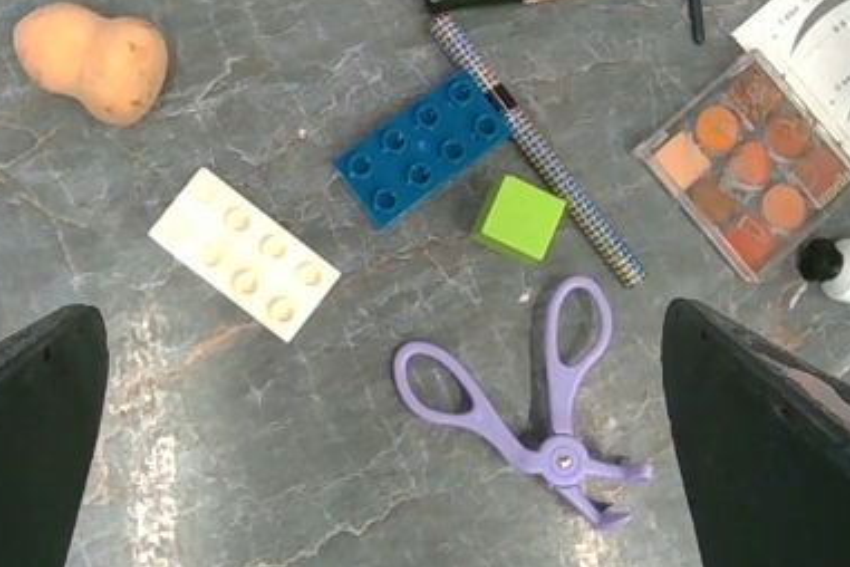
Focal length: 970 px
<question>Looking at the picture, would you say the orange-brown eyeshadow palette is left or right of the cream studded block @ column 246, row 253?</question>
<answer>right</answer>
<question>Is the cream studded block @ column 246, row 253 narrow enough for fingers limited to a 7cm opening? Yes or no?</question>
<answer>yes</answer>
